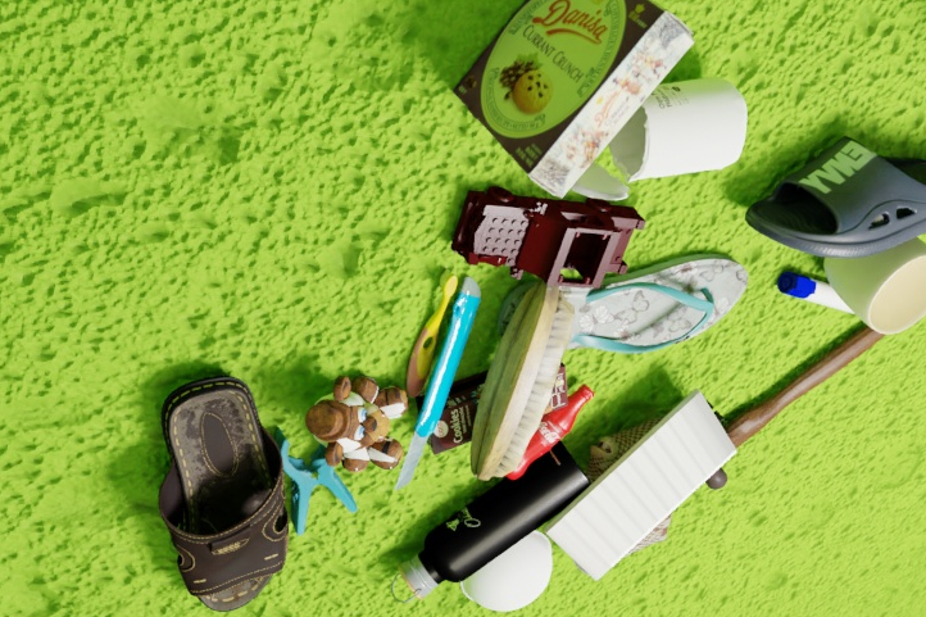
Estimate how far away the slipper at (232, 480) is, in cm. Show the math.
Opposite edges: (213, 377), (233, 610)
Physical span across the view: about 20.4 cm
Span in the image = sqrt((233 - 213)^2 + (610 - 377)^2) = 234 px
Focal length: about 1180 px
Depth = focal length * physical span / span in the image = 1180 * 20.4 / 234 = 102.9 cm
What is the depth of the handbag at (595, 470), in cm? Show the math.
Opposite edges: (619, 431), (636, 552)
Physical span across the view: about 13.3 cm
Span in the image = sqrt((636 - 619)^2 + (552 - 431)^2) = 122 px
Depth = focal length * physical span / span in the image = 1180 * 13.3 / 122 = 128.6 cm
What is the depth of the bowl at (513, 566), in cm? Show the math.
Opposite edges: (467, 597), (549, 539)
Physical span across the view: about 11.1 cm
Span in the image = sqrt((549 - 467)^2 + (597 - 539)^2) = 100 px
Depth = focal length * physical span / span in the image = 1180 * 11.1 / 100 = 131.0 cm
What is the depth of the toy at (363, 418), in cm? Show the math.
Opposite edges: (307, 411), (407, 411)
Physical span across the view: about 8.7 cm
Span in the image = 407 - 307 = 100 px
Depth = focal length * physical span / span in the image = 1180 * 8.7 / 100 = 102.7 cm
